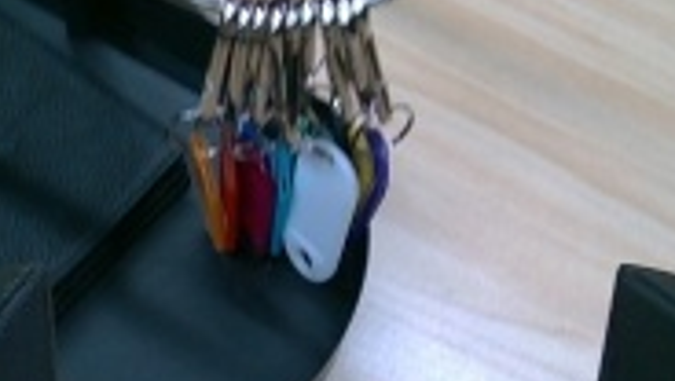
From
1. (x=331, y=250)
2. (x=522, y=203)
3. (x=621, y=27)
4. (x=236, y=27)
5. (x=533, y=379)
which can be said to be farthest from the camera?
(x=621, y=27)

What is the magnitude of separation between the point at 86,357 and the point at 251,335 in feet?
0.172

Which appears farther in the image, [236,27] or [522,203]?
[522,203]

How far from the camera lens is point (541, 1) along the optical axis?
0.334 metres

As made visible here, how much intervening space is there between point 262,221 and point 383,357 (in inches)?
2.51

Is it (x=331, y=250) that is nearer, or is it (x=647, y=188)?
(x=331, y=250)

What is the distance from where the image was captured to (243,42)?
185mm

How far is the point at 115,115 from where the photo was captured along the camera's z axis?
265mm

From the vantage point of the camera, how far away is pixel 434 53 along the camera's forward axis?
0.317 m

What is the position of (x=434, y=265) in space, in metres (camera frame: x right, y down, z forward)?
(0.032, 0.026, 0.272)

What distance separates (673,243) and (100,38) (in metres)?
0.218

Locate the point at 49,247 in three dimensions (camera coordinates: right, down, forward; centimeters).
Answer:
(-8.9, 1.7, 23.8)

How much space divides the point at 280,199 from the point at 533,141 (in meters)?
0.127

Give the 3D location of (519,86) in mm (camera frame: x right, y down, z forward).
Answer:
(67, -38, 313)

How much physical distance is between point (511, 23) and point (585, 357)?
136mm

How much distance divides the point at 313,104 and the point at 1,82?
133 millimetres

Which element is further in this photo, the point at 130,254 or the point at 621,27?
the point at 621,27

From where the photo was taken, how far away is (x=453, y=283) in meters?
0.269

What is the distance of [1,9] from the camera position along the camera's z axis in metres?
0.303

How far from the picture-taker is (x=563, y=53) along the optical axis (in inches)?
12.71

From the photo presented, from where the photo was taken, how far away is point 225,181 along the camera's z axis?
0.215 m

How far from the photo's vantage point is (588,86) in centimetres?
31.6

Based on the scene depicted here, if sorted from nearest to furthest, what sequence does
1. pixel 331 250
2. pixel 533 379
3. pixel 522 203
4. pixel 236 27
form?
pixel 236 27, pixel 331 250, pixel 533 379, pixel 522 203
